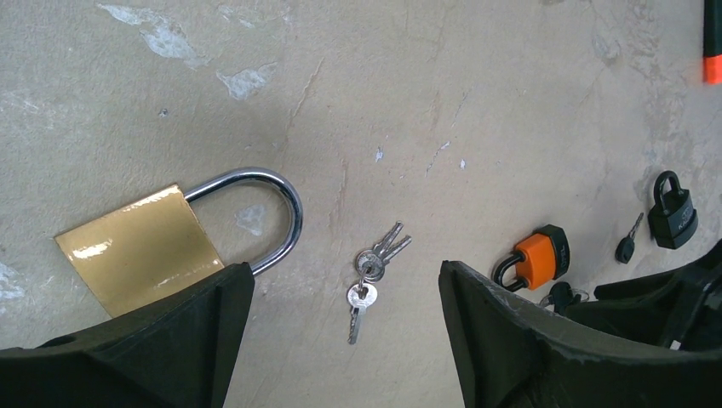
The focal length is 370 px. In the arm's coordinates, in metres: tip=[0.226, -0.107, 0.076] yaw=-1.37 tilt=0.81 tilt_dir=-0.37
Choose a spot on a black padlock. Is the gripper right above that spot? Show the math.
Black padlock: pixel (673, 212)
Where the gripper would land: (294, 234)
Offset right in the image: about 0.429 m
Offset up in the image: about -0.024 m (as if seen from straight overhead; perspective puts the point's pixel above the landing spot)
Image right, in the arm's axes = (cos(yaw), sin(yaw)) = (cos(-1.37), sin(-1.37)) = (0.199, -0.980)
Image up, in the arm's axes = (-sin(yaw), cos(yaw)) = (0.980, 0.199)
Move = offset right * image right + offset up * image up = 0.429 * (0.199, -0.980) + (-0.024) * (0.980, 0.199) = (0.062, -0.425) m
Target = tip + move = (0.226, -0.107) + (0.062, -0.425) = (0.288, -0.532) m
Distance to move = sqrt(0.062^2 + (-0.425)^2) = 0.429 m
Lined up (within 0.02 m)? 0.429 >= 0.02, so no
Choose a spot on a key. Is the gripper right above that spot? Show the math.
Key: pixel (625, 248)
Where the gripper would land: (294, 234)
Offset right in the image: about 0.374 m
Offset up in the image: about -0.062 m
Image right, in the arm's axes = (cos(yaw), sin(yaw)) = (cos(-1.37), sin(-1.37)) = (0.199, -0.980)
Image up, in the arm's axes = (-sin(yaw), cos(yaw)) = (0.980, 0.199)
Move = offset right * image right + offset up * image up = 0.374 * (0.199, -0.980) + (-0.062) * (0.980, 0.199) = (0.014, -0.379) m
Target = tip + move = (0.226, -0.107) + (0.014, -0.379) = (0.240, -0.486) m
Distance to move = sqrt(0.014^2 + (-0.379)^2) = 0.379 m
Lined up (within 0.02 m)? 0.379 >= 0.02, so no
